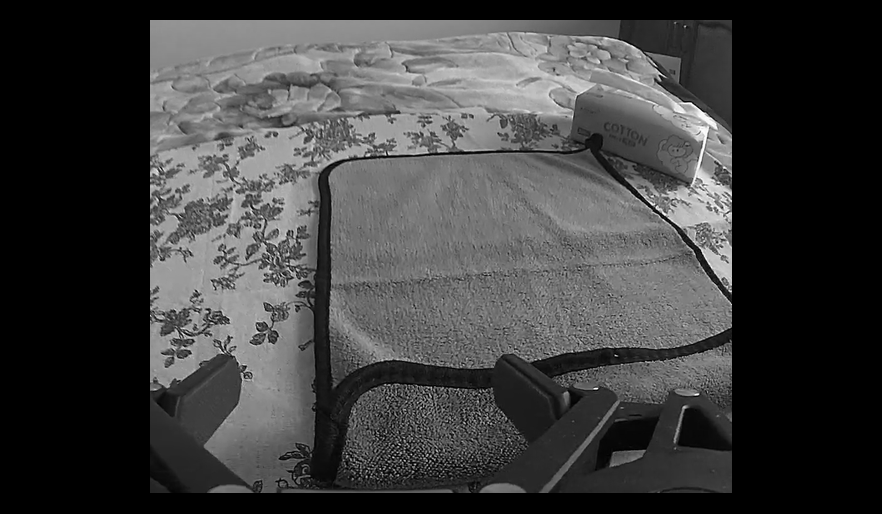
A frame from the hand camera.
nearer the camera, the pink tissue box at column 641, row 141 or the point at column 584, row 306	the point at column 584, row 306
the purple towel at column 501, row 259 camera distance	313 mm
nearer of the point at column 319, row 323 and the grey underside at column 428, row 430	the grey underside at column 428, row 430
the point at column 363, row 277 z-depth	287 mm
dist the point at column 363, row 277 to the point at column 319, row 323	48 mm
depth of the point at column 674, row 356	243 mm
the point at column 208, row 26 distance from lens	1335 mm
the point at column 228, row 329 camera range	247 mm
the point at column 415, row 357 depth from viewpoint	239 mm
